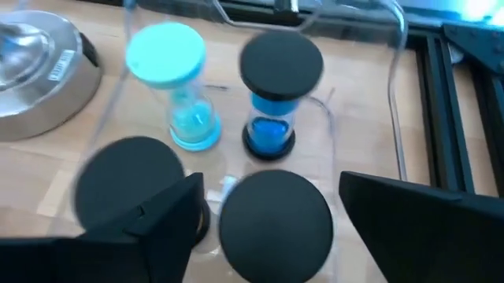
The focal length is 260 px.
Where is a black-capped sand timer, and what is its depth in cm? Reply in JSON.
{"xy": [275, 216], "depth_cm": 10.4}
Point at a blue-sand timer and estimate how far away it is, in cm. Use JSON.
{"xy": [280, 67], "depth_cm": 13.6}
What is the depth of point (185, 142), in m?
0.218
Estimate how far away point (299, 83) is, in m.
0.132
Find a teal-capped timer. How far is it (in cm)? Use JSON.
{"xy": [168, 54], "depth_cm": 14.2}
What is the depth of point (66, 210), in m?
0.203
